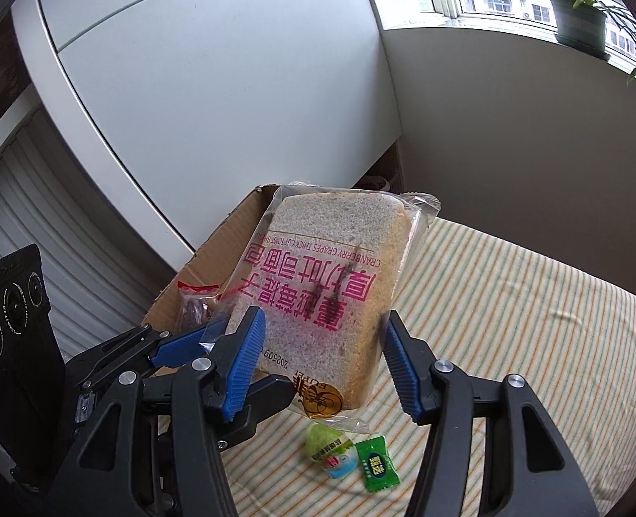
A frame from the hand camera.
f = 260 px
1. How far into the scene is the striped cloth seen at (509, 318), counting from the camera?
about 7.4 inches
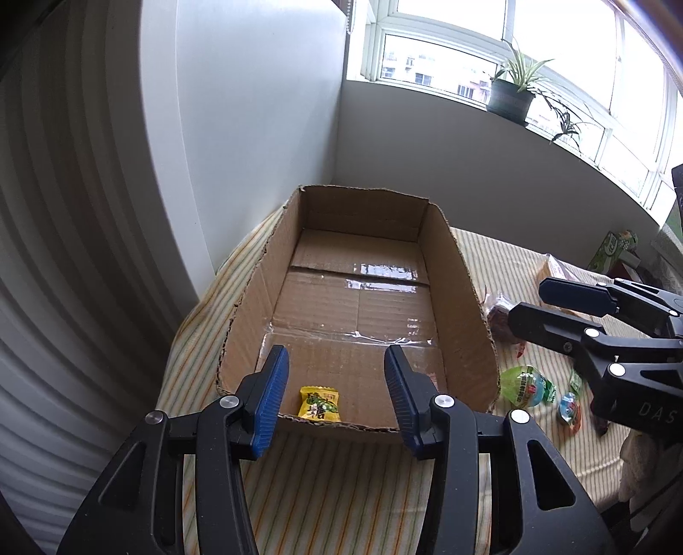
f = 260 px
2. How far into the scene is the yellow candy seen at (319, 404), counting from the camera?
about 6.5 inches
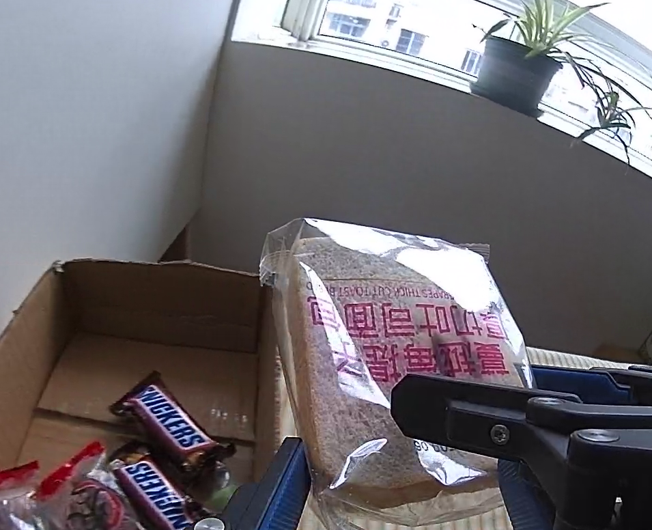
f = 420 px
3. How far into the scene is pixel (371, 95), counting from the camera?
about 25.5 inches
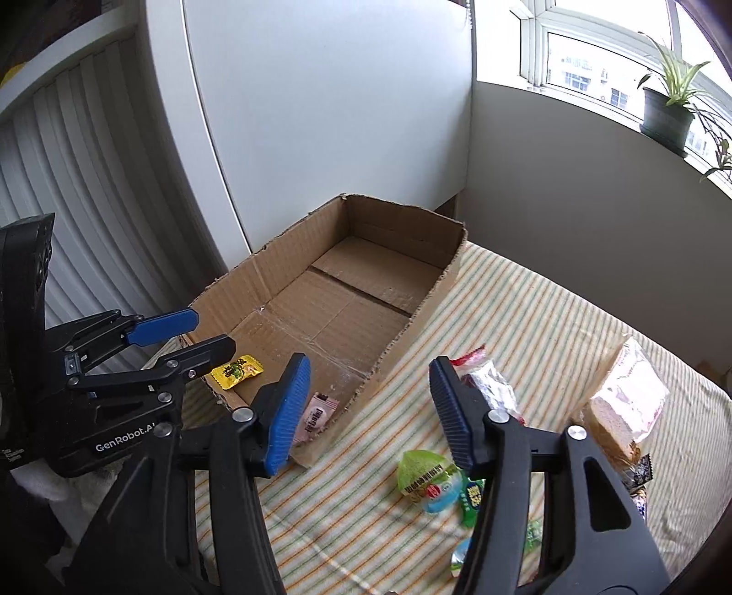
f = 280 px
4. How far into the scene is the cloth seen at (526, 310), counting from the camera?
about 10.3 inches
